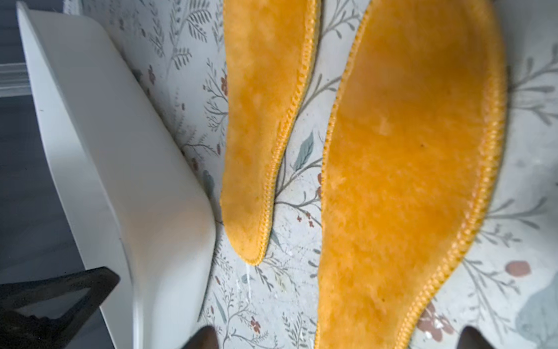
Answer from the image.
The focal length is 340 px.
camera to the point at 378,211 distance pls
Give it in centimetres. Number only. 13.9
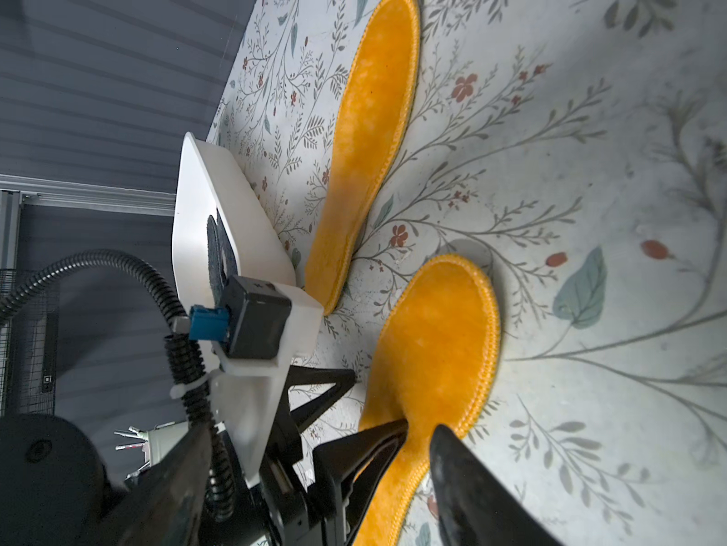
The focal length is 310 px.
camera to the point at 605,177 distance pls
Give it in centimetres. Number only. 14.0
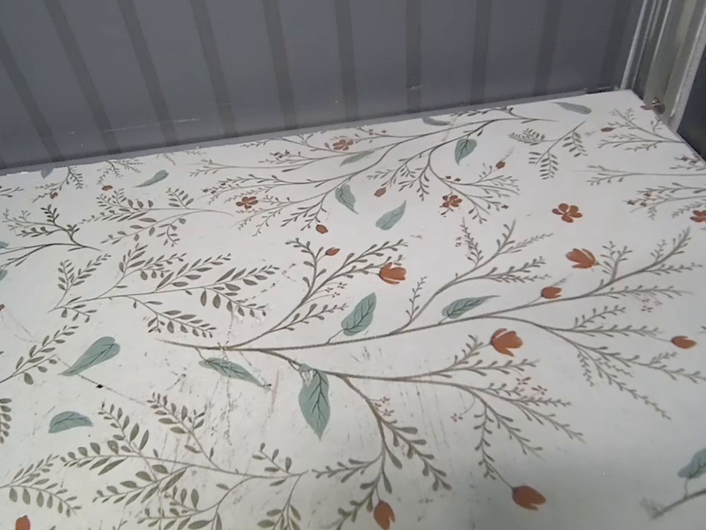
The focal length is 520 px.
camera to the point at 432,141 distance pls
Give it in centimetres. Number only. 40.1
